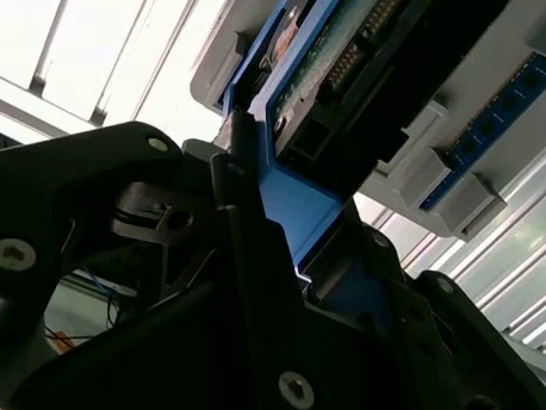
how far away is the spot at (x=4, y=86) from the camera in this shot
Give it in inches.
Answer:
Looks like 10.8 inches.
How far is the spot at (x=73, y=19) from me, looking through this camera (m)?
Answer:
It's 0.255 meters away.
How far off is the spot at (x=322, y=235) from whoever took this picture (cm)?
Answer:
About 13.3 centimeters.
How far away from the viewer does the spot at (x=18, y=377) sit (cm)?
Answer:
It's roughly 6.2 centimeters from the lens.
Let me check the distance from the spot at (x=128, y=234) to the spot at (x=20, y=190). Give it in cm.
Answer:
It comes to 3.0 centimeters.
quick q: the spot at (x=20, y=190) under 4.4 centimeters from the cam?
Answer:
no
